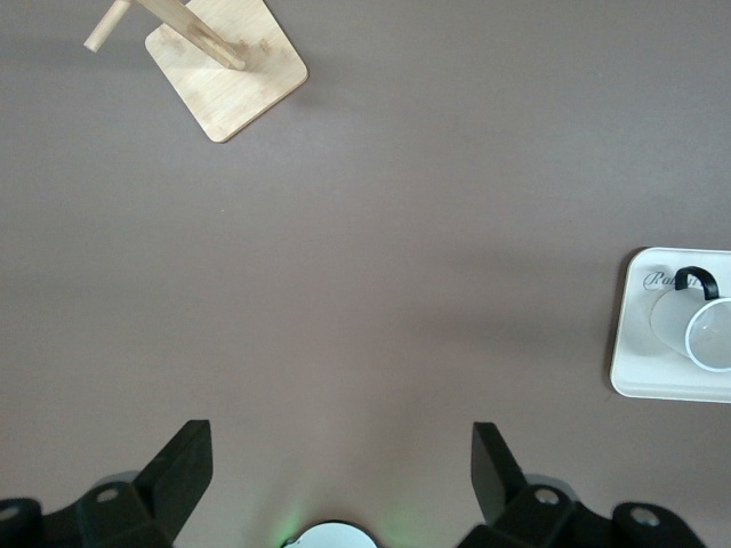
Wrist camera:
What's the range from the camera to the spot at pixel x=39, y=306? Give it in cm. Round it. 67
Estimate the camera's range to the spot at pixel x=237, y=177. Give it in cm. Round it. 62
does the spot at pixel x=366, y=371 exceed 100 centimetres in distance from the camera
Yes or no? no
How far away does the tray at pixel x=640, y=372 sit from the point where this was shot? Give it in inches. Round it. 25
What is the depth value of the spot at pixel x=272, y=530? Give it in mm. 726
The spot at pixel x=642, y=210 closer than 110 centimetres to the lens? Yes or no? yes
